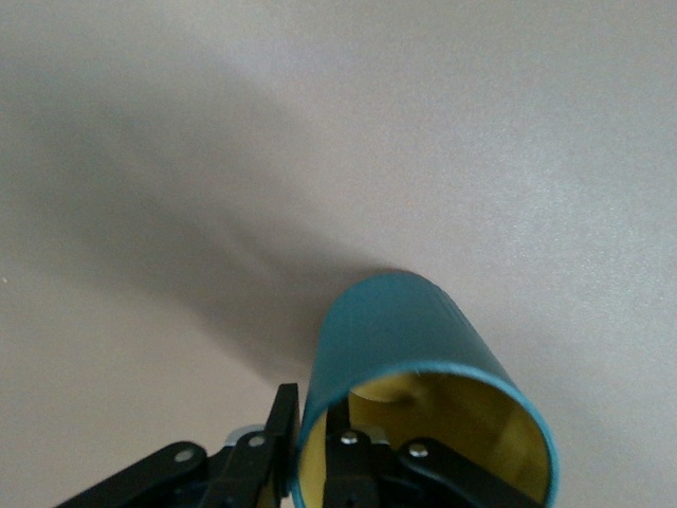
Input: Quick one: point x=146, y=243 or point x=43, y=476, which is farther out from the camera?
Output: point x=43, y=476
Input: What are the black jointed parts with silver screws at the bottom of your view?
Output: They are the fingers of your gripper.
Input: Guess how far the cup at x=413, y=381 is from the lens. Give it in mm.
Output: 206 mm
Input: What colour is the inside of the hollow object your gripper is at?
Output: Yellow
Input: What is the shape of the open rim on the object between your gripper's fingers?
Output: Round, like a circle
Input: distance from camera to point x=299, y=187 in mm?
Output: 203 mm
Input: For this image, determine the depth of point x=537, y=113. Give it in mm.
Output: 187 mm
